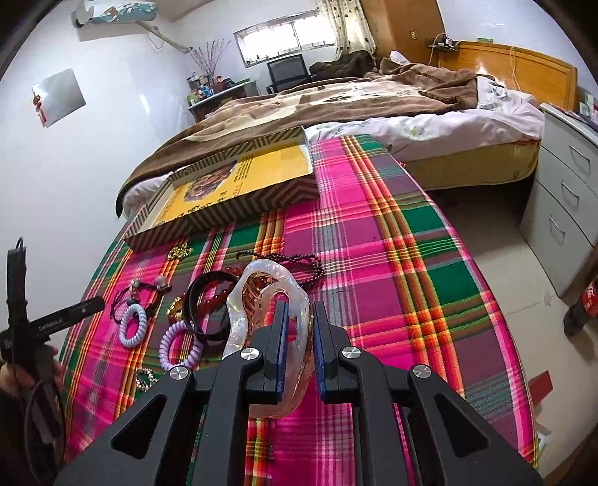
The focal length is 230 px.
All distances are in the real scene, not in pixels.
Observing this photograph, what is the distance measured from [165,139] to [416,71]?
2196mm

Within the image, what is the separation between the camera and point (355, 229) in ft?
0.729

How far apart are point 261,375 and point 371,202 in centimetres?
22.1

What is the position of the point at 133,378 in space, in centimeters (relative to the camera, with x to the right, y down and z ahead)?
(-16.5, 12.8, 16.1)

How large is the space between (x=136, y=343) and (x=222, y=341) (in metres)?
0.111

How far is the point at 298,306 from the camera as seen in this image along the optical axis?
11.9cm

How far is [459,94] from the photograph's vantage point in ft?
2.115

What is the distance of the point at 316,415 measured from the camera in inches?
4.61

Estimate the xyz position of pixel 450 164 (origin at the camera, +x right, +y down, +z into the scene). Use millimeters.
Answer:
(488, -274, 575)

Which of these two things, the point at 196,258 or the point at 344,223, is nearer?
the point at 344,223

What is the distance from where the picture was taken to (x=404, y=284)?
0.542 ft

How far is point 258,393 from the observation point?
0.212 ft

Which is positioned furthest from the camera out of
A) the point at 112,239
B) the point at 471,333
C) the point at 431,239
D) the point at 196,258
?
the point at 112,239

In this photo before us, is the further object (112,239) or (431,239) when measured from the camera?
(112,239)

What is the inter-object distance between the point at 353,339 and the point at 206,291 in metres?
0.152

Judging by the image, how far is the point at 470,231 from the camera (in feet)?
2.445

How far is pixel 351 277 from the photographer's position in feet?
0.609
